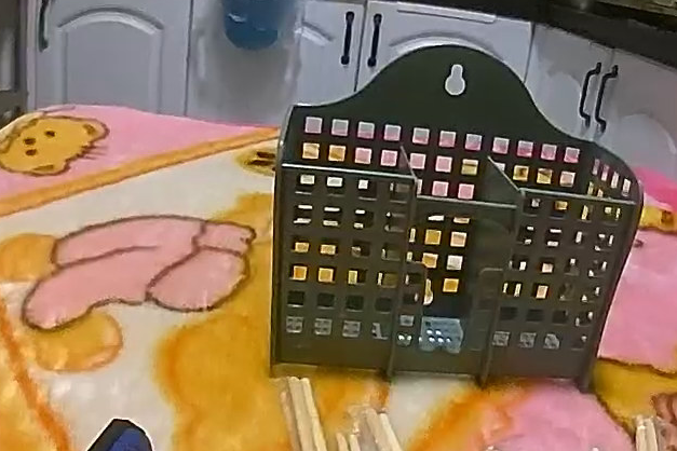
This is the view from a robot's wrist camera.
Looking at the dark perforated utensil holder and the pink blanket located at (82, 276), what sits nearer the lens is the dark perforated utensil holder.
The span of the dark perforated utensil holder from edge to edge is 17.6 centimetres.
